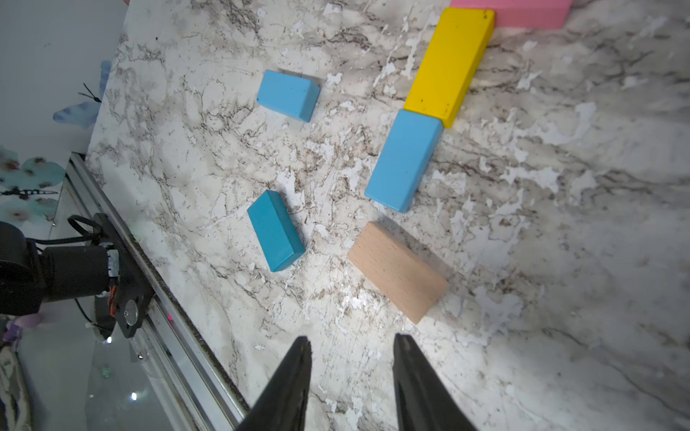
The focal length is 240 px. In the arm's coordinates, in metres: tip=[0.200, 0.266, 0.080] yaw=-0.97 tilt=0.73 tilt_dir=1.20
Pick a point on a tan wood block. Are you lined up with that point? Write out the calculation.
Tan wood block: pixel (394, 268)
Going straight down, the gripper lands at: (399, 308)
Offset right in the picture ~ 0.001 m
Offset up in the picture ~ 0.026 m
Picture right, in the arm's axes = (cos(yaw), sin(yaw)) = (cos(-0.97), sin(-0.97)) = (0.565, -0.825)
Picture up, in the arm's axes = (-sin(yaw), cos(yaw)) = (0.825, 0.565)
Move = offset right * picture right + offset up * picture up = 0.001 * (0.565, -0.825) + 0.026 * (0.825, 0.565) = (0.022, 0.014) m
New position = tip + move = (0.200, 0.266) + (0.022, 0.014) = (0.222, 0.280) m
Distance to move = sqrt(0.022**2 + 0.014**2) = 0.026 m
Lined up (within 0.02 m)? 0.026 >= 0.02, so no
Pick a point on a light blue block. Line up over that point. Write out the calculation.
Light blue block: pixel (415, 130)
Going straight down, the gripper lands at: (399, 308)
Offset right in the picture ~ 0.017 m
Offset up in the picture ~ 0.106 m
Picture right, in the arm's axes = (cos(yaw), sin(yaw)) = (cos(-0.97), sin(-0.97)) = (0.565, -0.825)
Picture up, in the arm's axes = (-sin(yaw), cos(yaw)) = (0.825, 0.565)
Move = offset right * picture right + offset up * picture up = 0.017 * (0.565, -0.825) + 0.106 * (0.825, 0.565) = (0.097, 0.046) m
New position = tip + move = (0.200, 0.266) + (0.097, 0.046) = (0.297, 0.312) m
Distance to move = sqrt(0.097**2 + 0.046**2) = 0.107 m
Lined up before the move (within 0.02 m)? 0.107 >= 0.02, so no
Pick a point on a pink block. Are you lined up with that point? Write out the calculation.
Pink block: pixel (535, 15)
Going straight down, the gripper lands at: (399, 308)
Offset right in the picture ~ 0.082 m
Offset up in the picture ~ 0.155 m
Picture right, in the arm's axes = (cos(yaw), sin(yaw)) = (cos(-0.97), sin(-0.97)) = (0.565, -0.825)
Picture up, in the arm's axes = (-sin(yaw), cos(yaw)) = (0.825, 0.565)
Move = offset right * picture right + offset up * picture up = 0.082 * (0.565, -0.825) + 0.155 * (0.825, 0.565) = (0.174, 0.020) m
New position = tip + move = (0.200, 0.266) + (0.174, 0.020) = (0.374, 0.286) m
Distance to move = sqrt(0.174**2 + 0.020**2) = 0.175 m
Lined up (within 0.02 m)? 0.175 >= 0.02, so no
